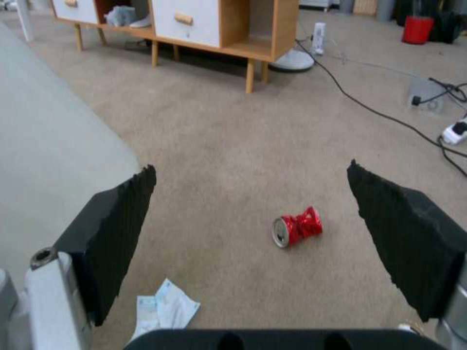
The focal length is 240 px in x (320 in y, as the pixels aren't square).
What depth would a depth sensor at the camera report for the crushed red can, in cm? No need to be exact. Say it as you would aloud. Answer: fifty-seven centimetres
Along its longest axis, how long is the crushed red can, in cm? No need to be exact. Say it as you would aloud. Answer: twelve centimetres
